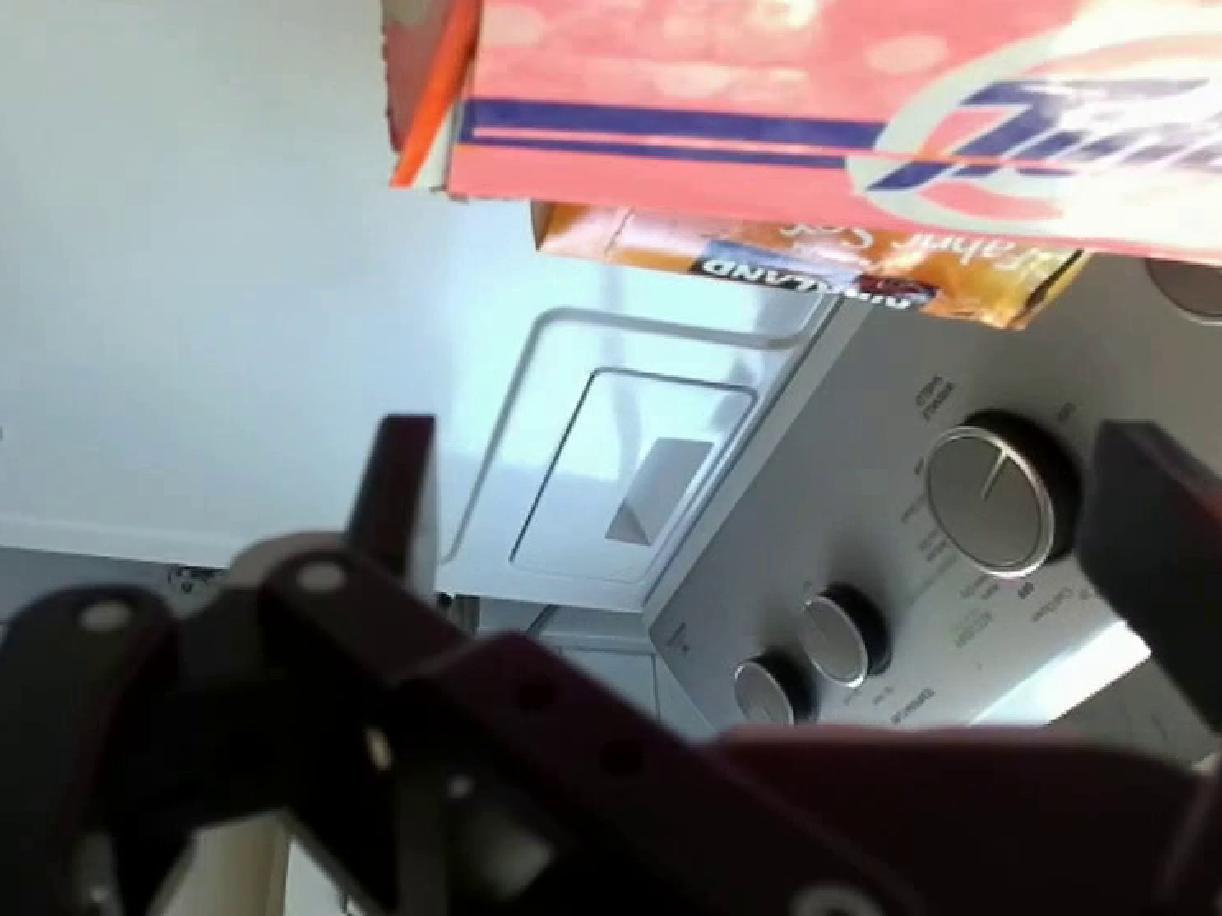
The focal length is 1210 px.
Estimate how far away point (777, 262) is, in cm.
38.3
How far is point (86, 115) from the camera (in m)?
0.509
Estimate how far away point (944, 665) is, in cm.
58.3
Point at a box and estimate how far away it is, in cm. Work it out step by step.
Location: (948, 277)
Opposite edges: (534, 224), (1061, 292)
Size in pixels = √((1061 − 534)² + (292 − 224)²) = 531 px
Real size ≈ 17.6 cm
Distance = focal length × real size / size in pixels = 1210 × 17.6 / 531 = 40.1 cm
